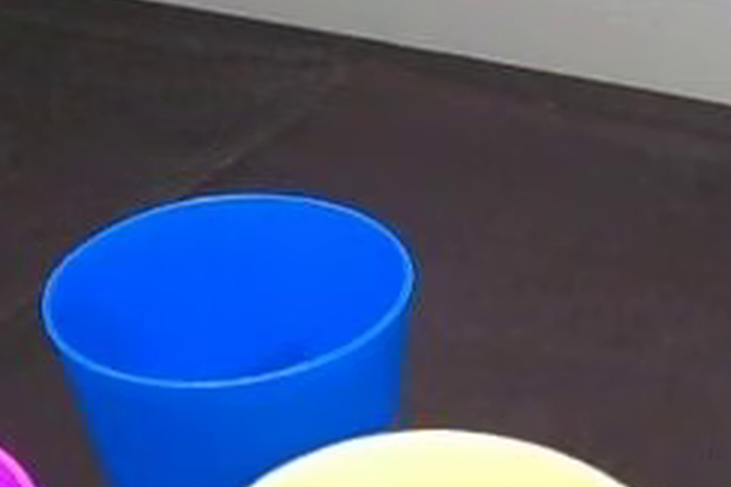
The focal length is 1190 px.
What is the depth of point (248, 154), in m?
0.436
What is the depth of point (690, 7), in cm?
70.3
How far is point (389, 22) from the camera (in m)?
0.828
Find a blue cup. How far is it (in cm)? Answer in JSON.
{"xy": [227, 326], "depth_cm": 24.3}
